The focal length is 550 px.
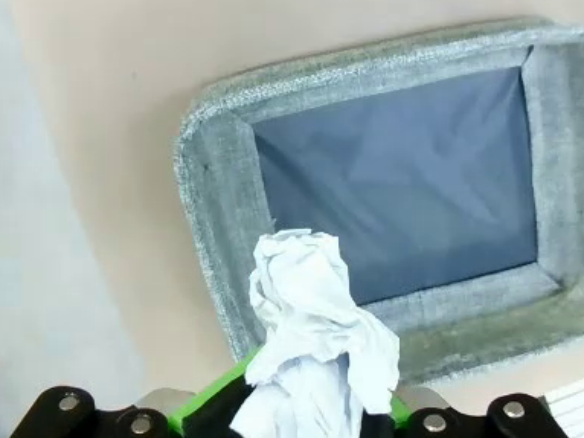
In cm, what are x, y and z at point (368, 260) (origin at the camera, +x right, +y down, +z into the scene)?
(5.9, 3.2, 42.1)

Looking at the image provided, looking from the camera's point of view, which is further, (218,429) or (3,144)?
(3,144)

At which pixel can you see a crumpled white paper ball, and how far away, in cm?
(310,362), 12.2 cm

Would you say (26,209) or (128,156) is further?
(26,209)

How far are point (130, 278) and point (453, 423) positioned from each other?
1.148 feet

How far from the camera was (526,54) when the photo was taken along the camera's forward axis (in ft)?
1.196

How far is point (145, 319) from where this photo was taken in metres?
0.432

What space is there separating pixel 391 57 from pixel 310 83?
0.049 metres

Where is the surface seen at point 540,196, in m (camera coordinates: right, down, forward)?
(0.196, -0.018, 0.407)

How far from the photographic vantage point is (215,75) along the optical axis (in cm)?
37.3

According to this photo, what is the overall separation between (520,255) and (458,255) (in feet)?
0.182

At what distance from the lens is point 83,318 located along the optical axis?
4.648 feet

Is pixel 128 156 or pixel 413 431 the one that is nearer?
pixel 413 431

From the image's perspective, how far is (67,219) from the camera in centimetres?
131.6

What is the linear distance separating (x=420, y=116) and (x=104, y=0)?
237 millimetres

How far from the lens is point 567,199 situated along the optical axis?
401 mm

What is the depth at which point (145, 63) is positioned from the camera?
1.203ft

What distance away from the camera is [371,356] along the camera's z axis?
0.401ft
